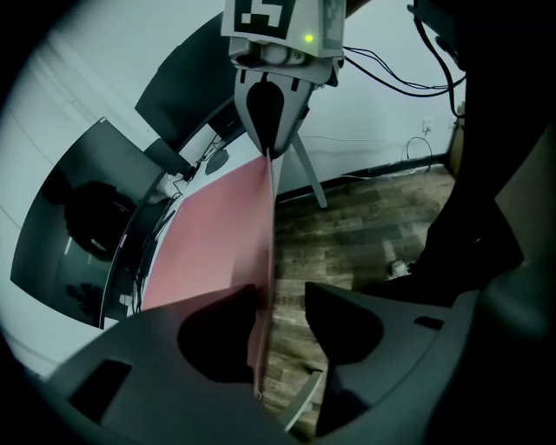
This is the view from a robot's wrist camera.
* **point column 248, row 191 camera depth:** 18.9 centimetres
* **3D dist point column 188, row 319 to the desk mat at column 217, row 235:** 12.1 centimetres
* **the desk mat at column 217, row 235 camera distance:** 14.6 centimetres
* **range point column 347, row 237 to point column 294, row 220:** 44.2 centimetres
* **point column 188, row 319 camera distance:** 3.5 centimetres
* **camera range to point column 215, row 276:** 12.2 centimetres
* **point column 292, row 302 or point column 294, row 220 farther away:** point column 294, row 220
